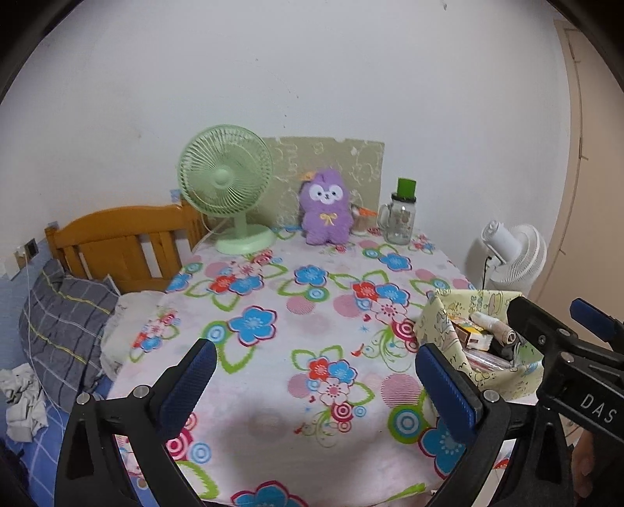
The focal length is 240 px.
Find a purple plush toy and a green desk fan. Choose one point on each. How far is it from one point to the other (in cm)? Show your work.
Purple plush toy: pixel (323, 197), depth ≈ 62.1 cm
Green desk fan: pixel (226, 164), depth ≈ 43.5 cm
Difference across the image ≈ 20.8 cm
Depth difference = 62.1 - 43.5 = 18.6 cm
Straight-line distance = √(difference across the image² + depth difference²) = √(20.8² + 18.6²) = 27.9 cm
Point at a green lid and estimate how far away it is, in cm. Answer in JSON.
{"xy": [406, 187], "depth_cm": 57.9}
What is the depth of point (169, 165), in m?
0.61
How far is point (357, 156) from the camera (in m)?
0.66
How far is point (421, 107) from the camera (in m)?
0.56
